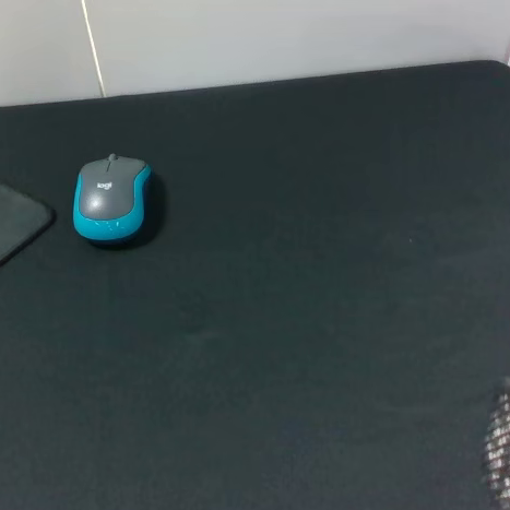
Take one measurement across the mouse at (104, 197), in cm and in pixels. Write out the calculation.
True size ≈ 5.4 cm
Opposite edges: (76, 193), (144, 204)
Apparent size = √((144 - 76)² + (204 - 193)²) = 69 px
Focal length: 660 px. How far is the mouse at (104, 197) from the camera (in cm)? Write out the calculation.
Distance from the camera = focal length · true size / apparent size = 660 · 5.4 / 69 = 51.7 cm
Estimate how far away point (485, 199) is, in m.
0.512
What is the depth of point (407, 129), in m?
0.578
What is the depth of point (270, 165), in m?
0.560
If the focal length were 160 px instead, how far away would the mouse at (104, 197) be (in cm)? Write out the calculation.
Distance from the camera = focal length · true size / apparent size = 160 · 5.4 / 69 = 12.5 cm
